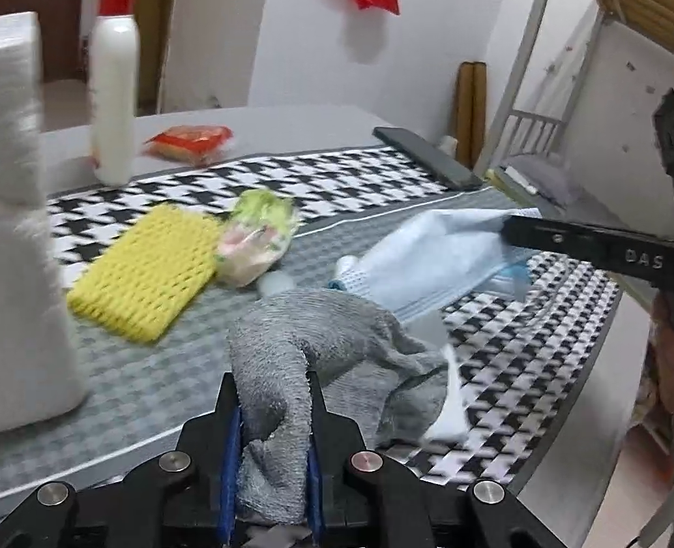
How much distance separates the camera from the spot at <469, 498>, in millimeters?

69 mm

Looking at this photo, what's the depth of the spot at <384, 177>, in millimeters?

455 mm

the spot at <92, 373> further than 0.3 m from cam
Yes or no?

no

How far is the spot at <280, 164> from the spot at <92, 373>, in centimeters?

29.4 cm

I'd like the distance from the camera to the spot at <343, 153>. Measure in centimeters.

47.8 cm

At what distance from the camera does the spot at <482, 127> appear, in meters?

2.258 m

